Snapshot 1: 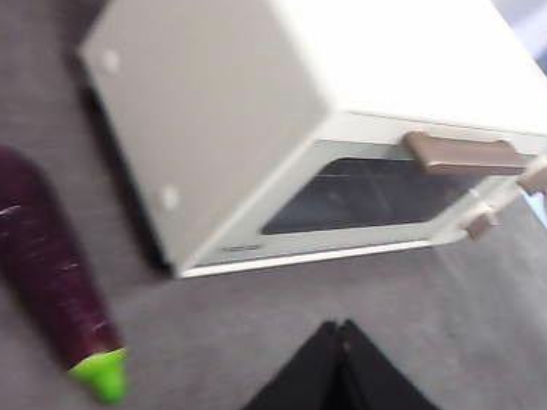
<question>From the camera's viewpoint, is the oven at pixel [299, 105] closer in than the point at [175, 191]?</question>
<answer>Yep</answer>
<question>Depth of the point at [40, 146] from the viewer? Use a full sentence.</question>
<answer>The camera is separated from the point at [40, 146] by 48.3 cm.</answer>
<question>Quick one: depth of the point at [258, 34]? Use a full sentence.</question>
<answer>Looking through the camera, the point at [258, 34] is about 37.7 cm away.</answer>
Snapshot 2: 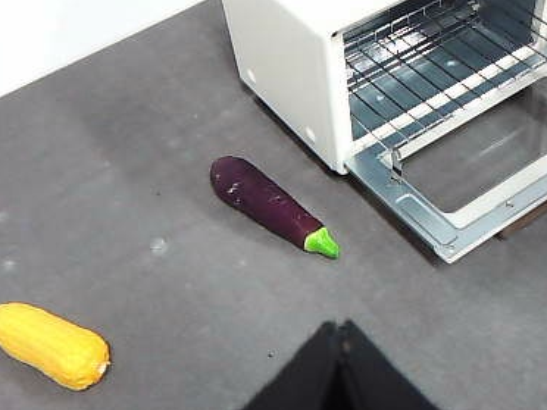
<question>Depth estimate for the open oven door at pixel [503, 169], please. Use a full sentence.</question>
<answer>The z-distance from the camera to the open oven door at pixel [503, 169] is 67.4 cm.</answer>
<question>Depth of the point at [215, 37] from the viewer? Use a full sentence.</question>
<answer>The point at [215, 37] sits 89.4 cm from the camera.</answer>
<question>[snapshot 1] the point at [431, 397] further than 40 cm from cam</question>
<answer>Yep</answer>
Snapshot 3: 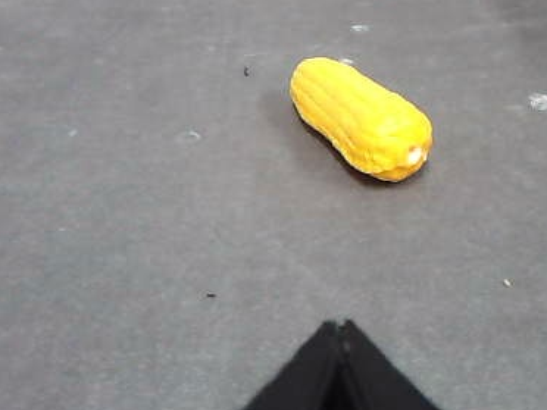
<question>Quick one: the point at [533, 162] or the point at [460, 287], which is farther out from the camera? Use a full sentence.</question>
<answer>Comparing how far the point at [460, 287] and the point at [533, 162] are from the camera, the farther is the point at [533, 162].</answer>
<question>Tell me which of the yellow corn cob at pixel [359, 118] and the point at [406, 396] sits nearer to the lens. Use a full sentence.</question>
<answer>Comparing the yellow corn cob at pixel [359, 118] and the point at [406, 396], the smaller distance from the camera belongs to the point at [406, 396].</answer>
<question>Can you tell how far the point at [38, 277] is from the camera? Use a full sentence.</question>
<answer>The camera is separated from the point at [38, 277] by 32.4 cm.</answer>
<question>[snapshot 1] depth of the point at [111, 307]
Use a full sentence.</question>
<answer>The range from the camera to the point at [111, 307] is 43.5 cm.</answer>
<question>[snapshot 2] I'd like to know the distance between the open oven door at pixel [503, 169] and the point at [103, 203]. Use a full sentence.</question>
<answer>In the real scene, the open oven door at pixel [503, 169] and the point at [103, 203] are separated by 42.2 cm, point to point.</answer>
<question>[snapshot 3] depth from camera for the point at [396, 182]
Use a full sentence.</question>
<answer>The point at [396, 182] sits 36.7 cm from the camera.</answer>
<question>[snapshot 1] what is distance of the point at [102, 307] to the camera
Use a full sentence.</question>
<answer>Seen from the camera, the point at [102, 307] lies at a depth of 39.3 cm.</answer>
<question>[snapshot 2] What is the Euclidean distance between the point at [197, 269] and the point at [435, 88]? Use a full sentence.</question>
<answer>Measured point to point, the point at [197, 269] and the point at [435, 88] are 32.2 cm apart.</answer>
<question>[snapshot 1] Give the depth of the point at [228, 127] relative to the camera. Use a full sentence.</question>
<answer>Seen from the camera, the point at [228, 127] lies at a depth of 39.5 cm.</answer>
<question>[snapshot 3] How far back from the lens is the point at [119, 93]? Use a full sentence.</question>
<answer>The picture puts the point at [119, 93] at a depth of 48.4 cm.</answer>
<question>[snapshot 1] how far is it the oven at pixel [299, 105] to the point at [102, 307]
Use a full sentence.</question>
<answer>The estimated distance from the point at [102, 307] to the oven at pixel [299, 105] is 16.2 cm.</answer>
